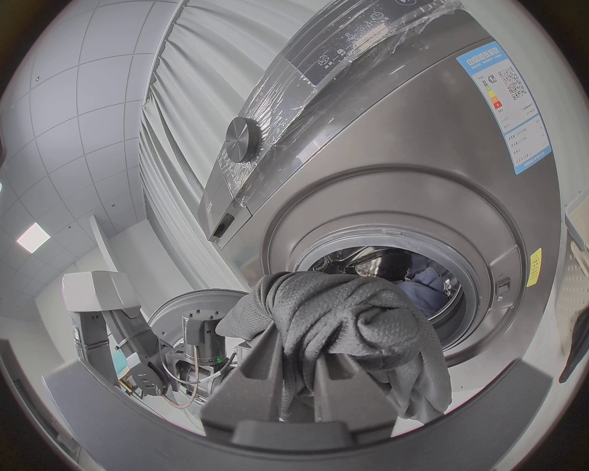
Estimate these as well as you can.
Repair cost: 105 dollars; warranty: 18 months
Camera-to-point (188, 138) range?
981 millimeters
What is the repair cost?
The repair cost is 105 dollars.
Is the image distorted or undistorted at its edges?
Distorted
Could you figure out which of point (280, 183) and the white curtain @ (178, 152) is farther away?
The white curtain @ (178, 152)
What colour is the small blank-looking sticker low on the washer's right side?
Yellow
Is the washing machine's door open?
Yes, it's open.
